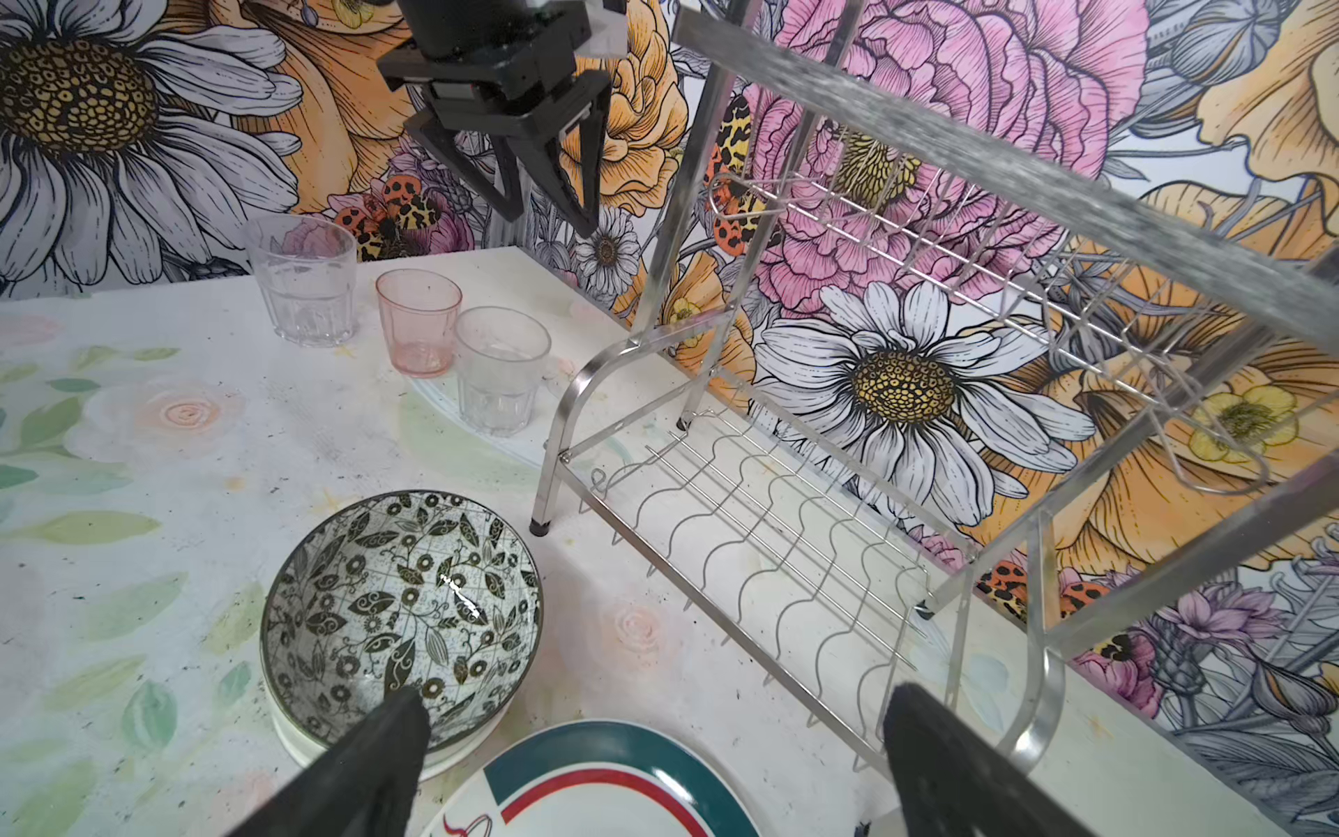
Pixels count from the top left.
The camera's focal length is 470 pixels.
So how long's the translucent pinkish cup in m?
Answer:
I'd guess 0.100 m.
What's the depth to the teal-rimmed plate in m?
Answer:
Somewhere near 0.264 m.
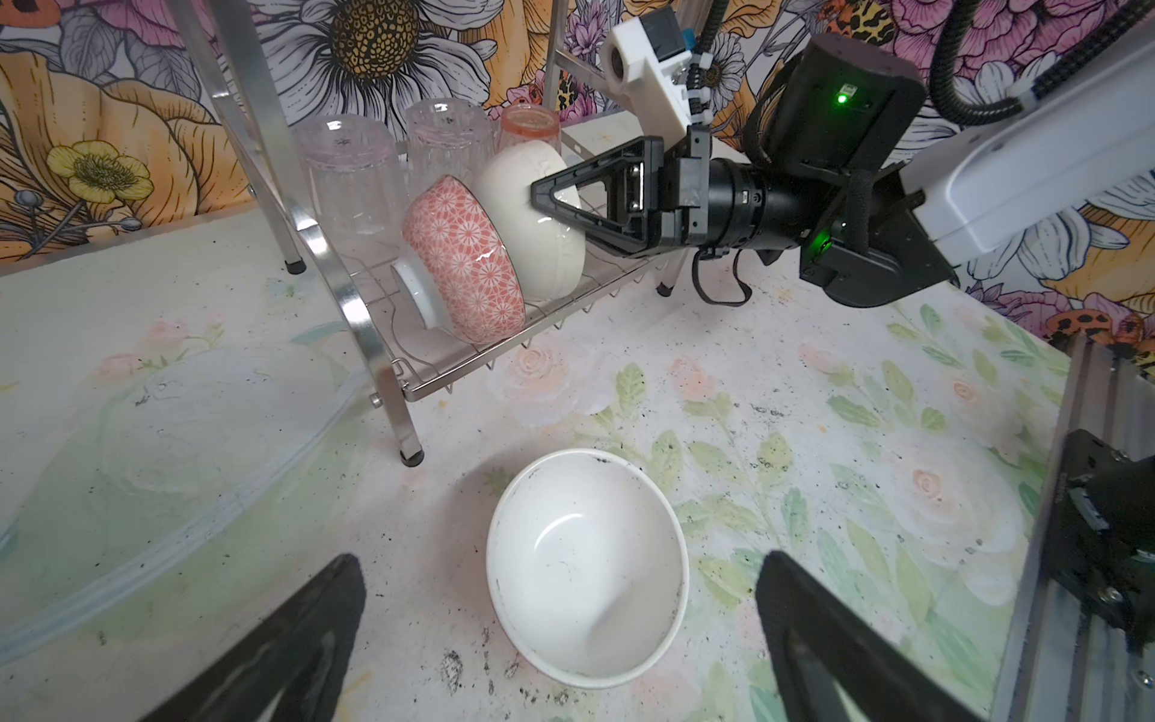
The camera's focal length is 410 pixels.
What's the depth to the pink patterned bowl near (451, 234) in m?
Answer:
Somewhere near 0.244 m.
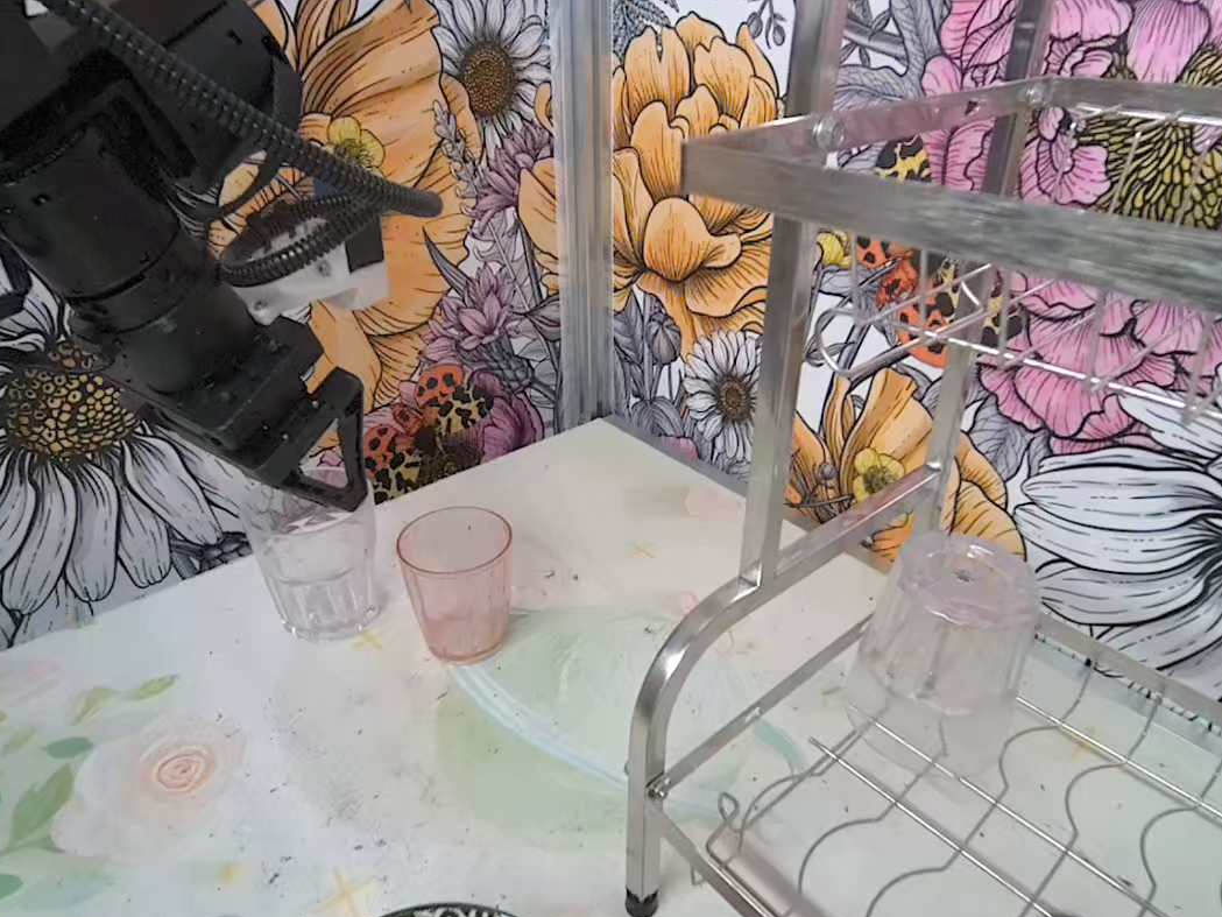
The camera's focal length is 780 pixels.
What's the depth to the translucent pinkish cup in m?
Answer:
Somewhere near 0.539 m.
